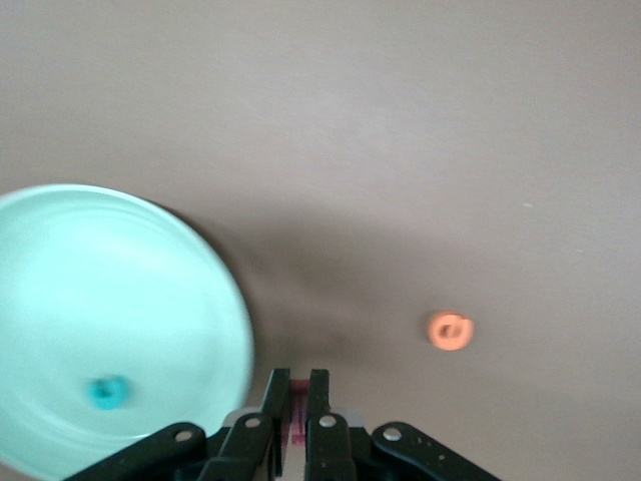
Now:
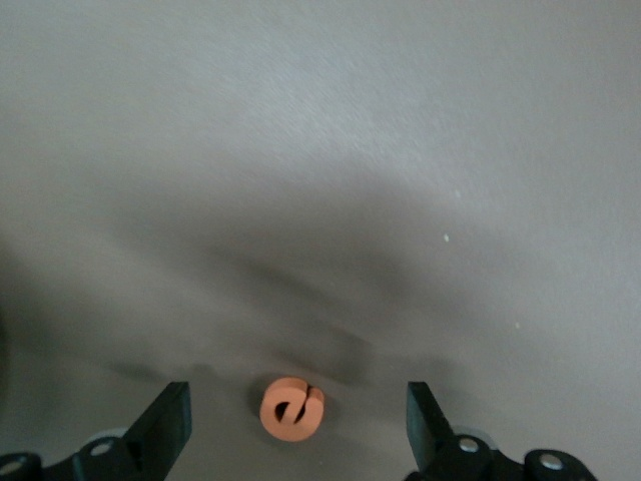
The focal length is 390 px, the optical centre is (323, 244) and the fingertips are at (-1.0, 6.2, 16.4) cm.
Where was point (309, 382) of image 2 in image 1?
[456, 311]
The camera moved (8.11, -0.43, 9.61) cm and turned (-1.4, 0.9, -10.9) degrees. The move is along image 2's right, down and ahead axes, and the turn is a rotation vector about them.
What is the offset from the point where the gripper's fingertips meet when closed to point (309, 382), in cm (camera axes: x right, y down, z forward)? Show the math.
Same point in image 1: (456, 311)
Lens distortion: small
With the camera's turn undone = (456, 311) rotated by (1.4, -0.9, 10.9) degrees = (435, 324)
Parallax in x = 435 - 309 = 126 px
Pixels from centre = 435 - 323 = 112 px
Depth = (focal length · move right - pixels from centre · move ahead) / parallax = (390 · 8.11 - 112 · 9.61) / 126 = (3162.9 - 1076.32) / 126 = 2086.58 / 126 = 16.6 cm
Right of the camera = (x - centre x) · depth / focal length = (309 - 323) · 16.6 / 390 = -0.6 cm
Down from the camera = (y - centre y) · depth / focal length = (382 - 244) · 16.6 / 390 = 5.9 cm
Offset = (right, down, depth) - fingertips = (-0.6, 5.9, 16.6) - (-1.0, 6.2, 16.4) = (0.4, -0.3, 0.2) cm
Between the fingers? yes
